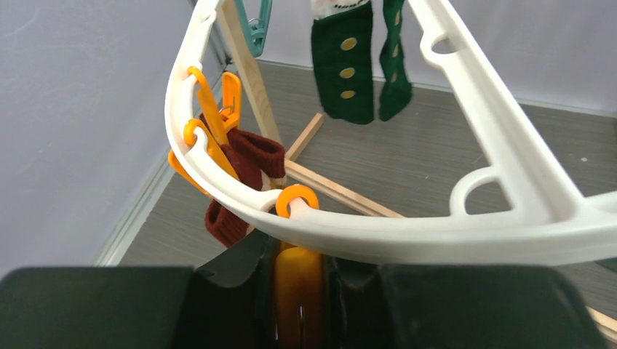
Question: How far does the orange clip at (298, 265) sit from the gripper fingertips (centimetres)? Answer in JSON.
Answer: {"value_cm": 5.9}

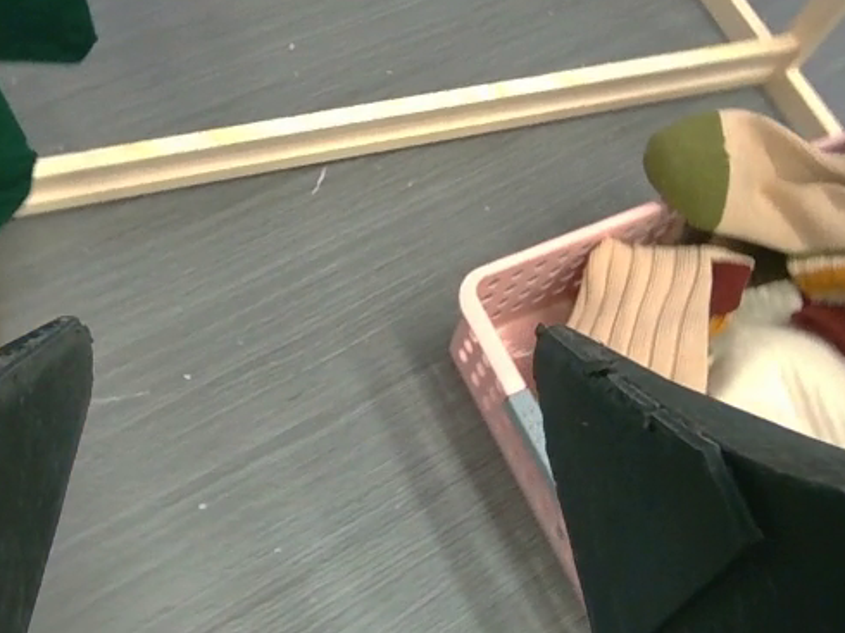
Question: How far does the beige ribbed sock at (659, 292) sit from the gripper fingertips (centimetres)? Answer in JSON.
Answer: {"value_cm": 29.1}

